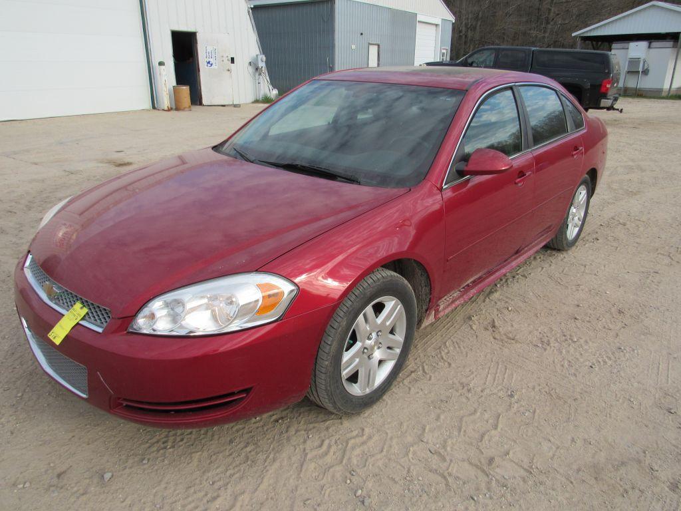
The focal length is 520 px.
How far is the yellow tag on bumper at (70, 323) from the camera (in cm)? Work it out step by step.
Endpoints: (83, 305), (51, 341)
Real span ≈ 20.2 cm
Apparent span = √((83 − 51)² + (341 − 305)²) = 48 px
Distance = focal length × real span / apparent span = 520 × 20.2 / 48 = 218.8 cm
